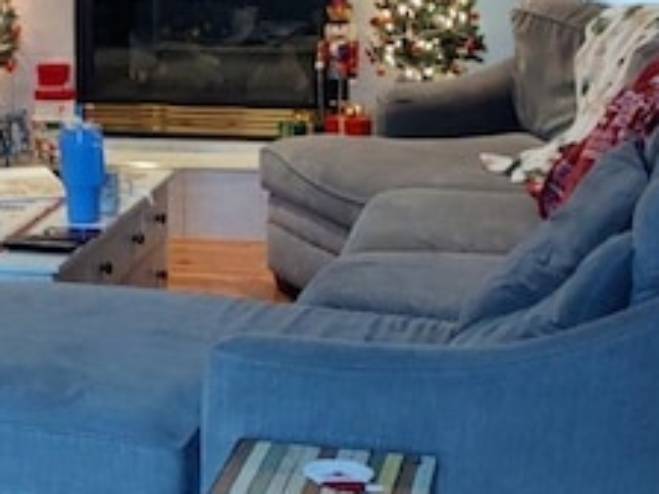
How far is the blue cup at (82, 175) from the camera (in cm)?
425.8
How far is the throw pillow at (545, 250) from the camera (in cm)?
290.6
